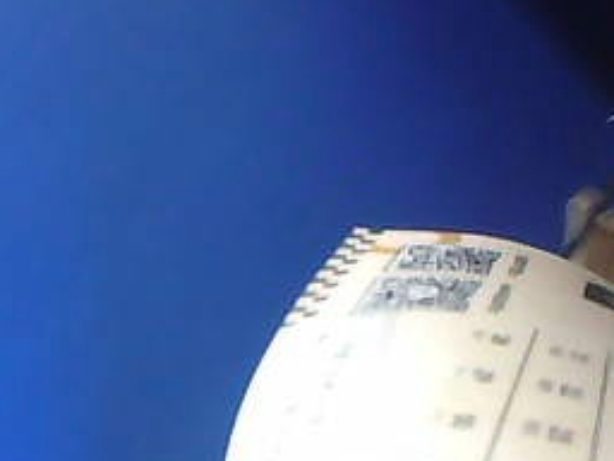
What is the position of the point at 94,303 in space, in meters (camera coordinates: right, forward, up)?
(-0.108, 0.558, -0.037)

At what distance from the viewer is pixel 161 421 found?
0.57 meters

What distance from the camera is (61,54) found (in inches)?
21.68

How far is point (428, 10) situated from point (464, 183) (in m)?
0.10

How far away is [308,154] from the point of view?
0.60 m

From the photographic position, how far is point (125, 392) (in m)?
0.56

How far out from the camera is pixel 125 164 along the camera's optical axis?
1.844 feet

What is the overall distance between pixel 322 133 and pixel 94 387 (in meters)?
0.18

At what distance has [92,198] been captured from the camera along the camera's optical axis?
557 millimetres

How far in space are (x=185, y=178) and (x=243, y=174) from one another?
0.03 metres

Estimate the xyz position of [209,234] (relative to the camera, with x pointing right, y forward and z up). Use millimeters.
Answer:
(-51, 577, -2)

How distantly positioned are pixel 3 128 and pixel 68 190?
42mm

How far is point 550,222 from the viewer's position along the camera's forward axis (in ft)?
2.13

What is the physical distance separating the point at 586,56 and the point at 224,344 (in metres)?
0.26

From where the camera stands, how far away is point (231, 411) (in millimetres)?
582

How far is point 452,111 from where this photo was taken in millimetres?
627

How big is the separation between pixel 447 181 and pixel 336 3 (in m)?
0.12

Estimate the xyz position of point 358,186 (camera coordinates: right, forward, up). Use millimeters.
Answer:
(29, 606, 24)
